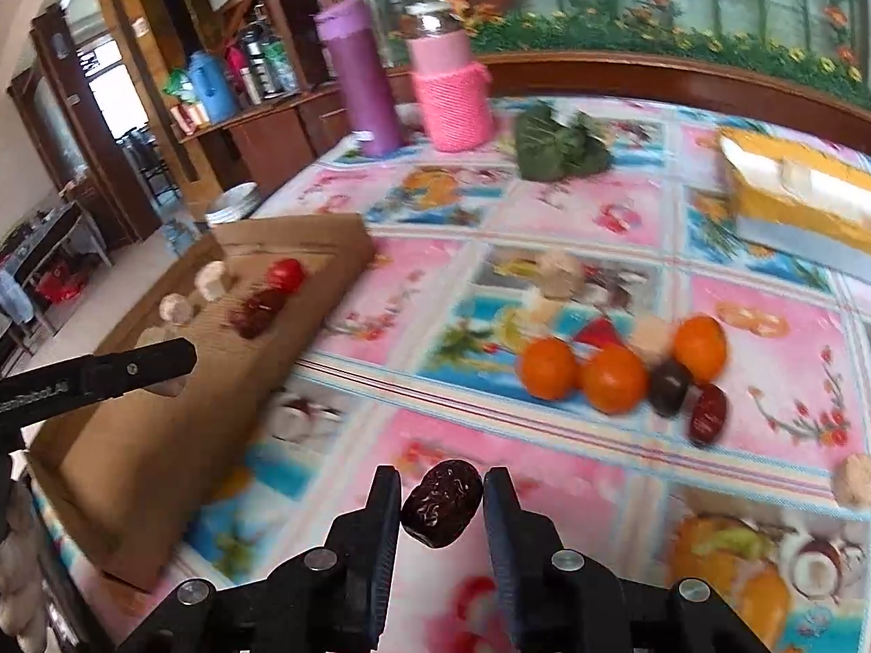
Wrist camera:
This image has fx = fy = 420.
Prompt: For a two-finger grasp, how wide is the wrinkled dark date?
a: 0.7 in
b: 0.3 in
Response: a

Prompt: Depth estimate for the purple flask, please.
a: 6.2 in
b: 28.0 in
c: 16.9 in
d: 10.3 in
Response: c

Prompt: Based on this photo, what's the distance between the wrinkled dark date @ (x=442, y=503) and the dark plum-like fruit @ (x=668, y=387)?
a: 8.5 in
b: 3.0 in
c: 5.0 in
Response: c

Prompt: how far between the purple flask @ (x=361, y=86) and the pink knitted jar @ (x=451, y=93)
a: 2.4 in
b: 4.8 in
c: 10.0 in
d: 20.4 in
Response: b

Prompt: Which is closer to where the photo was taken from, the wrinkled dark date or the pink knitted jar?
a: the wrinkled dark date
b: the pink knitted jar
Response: a

